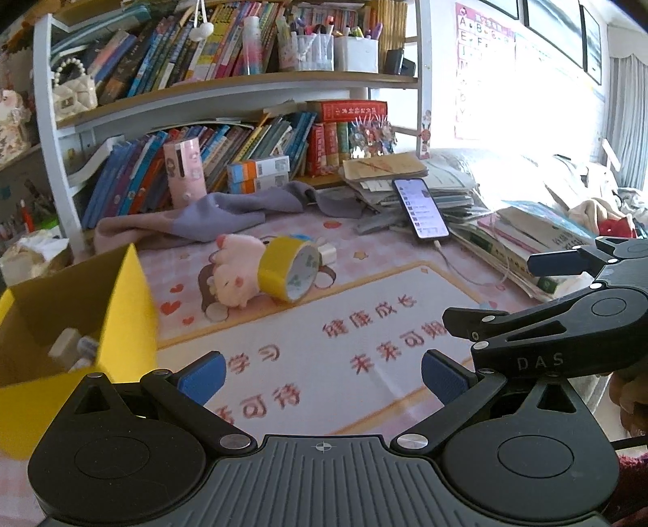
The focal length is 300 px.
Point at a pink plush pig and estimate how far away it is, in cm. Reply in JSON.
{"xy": [233, 276], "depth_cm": 37.7}
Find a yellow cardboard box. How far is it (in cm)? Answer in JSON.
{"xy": [122, 308], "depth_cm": 24.8}
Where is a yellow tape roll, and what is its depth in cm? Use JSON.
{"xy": [290, 274], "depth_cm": 40.4}
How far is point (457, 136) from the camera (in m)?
1.162
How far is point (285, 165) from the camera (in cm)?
69.7
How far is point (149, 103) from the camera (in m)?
0.508
